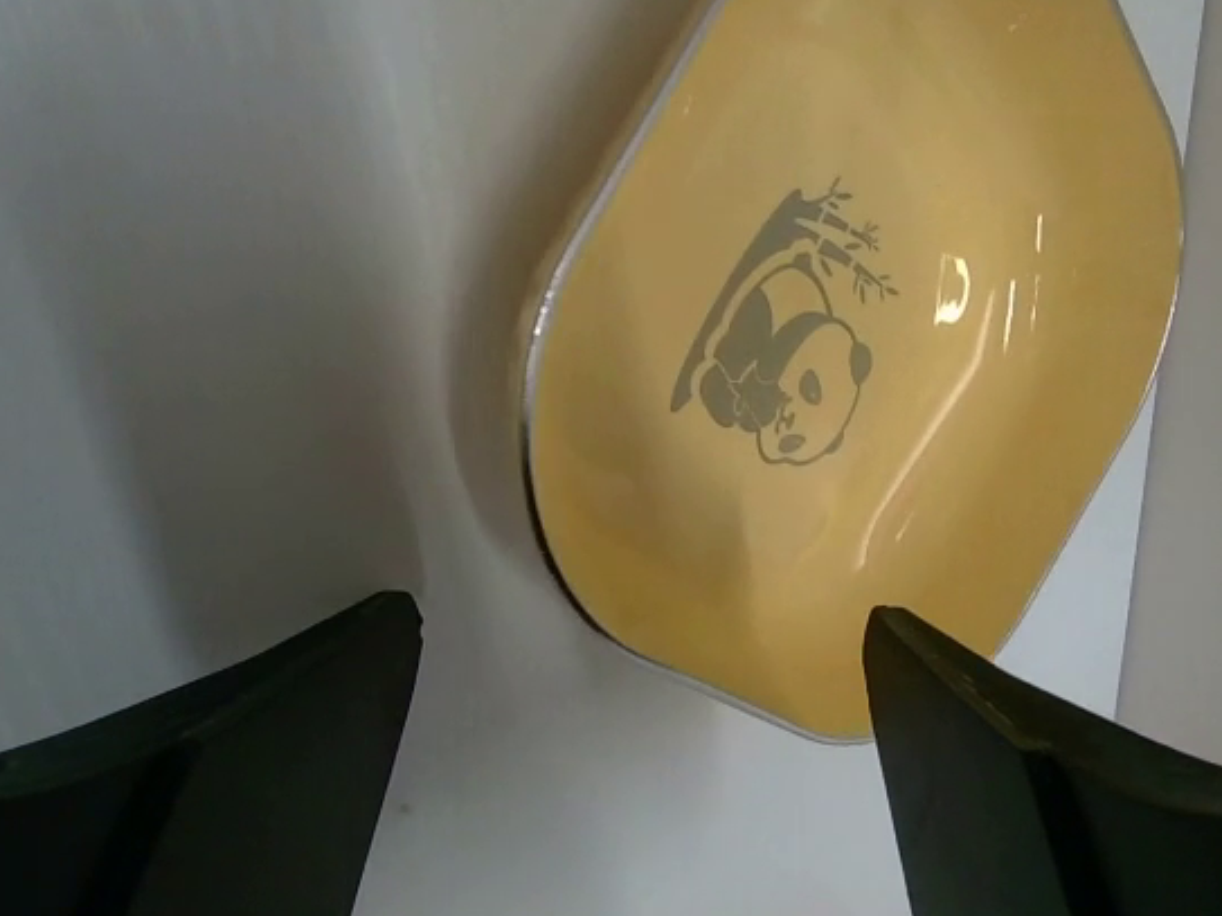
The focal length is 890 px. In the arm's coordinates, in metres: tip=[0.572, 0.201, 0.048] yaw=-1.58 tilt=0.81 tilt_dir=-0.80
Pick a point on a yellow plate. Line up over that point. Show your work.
Yellow plate: pixel (847, 318)
Where the gripper would land: (630, 615)
Error right in the image ≈ 0.068 m
Error up in the image ≈ 0.043 m
Image right, in the arm's axes = (cos(yaw), sin(yaw)) = (cos(-1.58), sin(-1.58)) = (-0.009, -1.000)
Image up, in the arm's axes = (-sin(yaw), cos(yaw)) = (1.000, -0.009)
Move = error right · image right + error up · image up = 0.068 · (-0.009, -1.000) + 0.043 · (1.000, -0.009) = (0.042, -0.068) m
Goal = tip + move = (0.572, 0.201) + (0.042, -0.068) = (0.614, 0.133) m
Length of the move = √(0.042² + (-0.068)²) = 0.080 m
Lined up before the move (within 0.02 m)? 0.080 ≥ 0.02, so no
